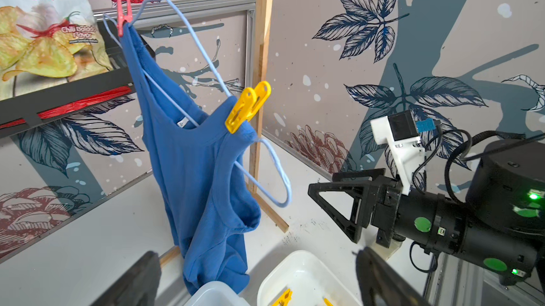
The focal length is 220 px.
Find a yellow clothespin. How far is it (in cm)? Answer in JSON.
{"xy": [248, 106], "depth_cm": 17.0}
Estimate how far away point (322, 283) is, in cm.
46.4
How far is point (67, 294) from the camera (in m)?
0.44
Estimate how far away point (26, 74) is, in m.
0.30
